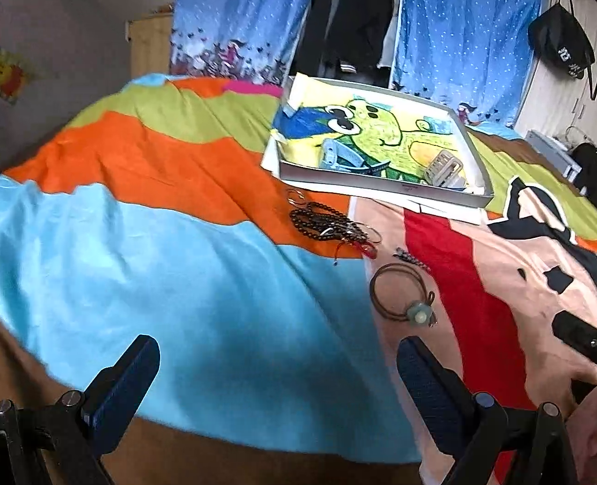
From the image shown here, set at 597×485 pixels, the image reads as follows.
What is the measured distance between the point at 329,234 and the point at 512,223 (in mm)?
399

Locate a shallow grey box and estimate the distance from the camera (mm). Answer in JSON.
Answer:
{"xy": [379, 183], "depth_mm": 365}

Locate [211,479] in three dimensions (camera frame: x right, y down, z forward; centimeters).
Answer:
(-4.9, 14.2, 11.9)

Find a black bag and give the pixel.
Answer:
(561, 45)

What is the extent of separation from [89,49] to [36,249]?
7.337ft

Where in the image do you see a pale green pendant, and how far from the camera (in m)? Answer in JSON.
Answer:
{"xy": [420, 315], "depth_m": 0.240}

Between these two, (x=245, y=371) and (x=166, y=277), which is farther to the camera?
(x=166, y=277)

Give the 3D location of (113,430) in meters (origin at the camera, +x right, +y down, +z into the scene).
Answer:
(-0.053, 0.055, 0.056)

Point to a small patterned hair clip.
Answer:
(411, 259)

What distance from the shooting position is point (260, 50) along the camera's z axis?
100.6cm

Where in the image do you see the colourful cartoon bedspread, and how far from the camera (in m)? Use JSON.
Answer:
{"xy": [136, 222], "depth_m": 0.249}

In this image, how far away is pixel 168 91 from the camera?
484mm

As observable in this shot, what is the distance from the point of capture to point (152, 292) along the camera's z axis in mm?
197

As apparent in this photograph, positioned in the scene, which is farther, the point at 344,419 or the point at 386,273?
the point at 386,273

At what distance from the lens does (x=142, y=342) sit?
0.088 meters

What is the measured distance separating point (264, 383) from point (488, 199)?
418 mm

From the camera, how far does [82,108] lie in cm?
153.3

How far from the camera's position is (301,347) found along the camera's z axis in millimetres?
206

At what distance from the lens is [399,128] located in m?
0.470

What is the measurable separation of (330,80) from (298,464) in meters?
0.566

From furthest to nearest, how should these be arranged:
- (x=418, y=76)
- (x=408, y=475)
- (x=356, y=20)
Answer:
(x=418, y=76) → (x=356, y=20) → (x=408, y=475)

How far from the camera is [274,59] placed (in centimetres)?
101.8
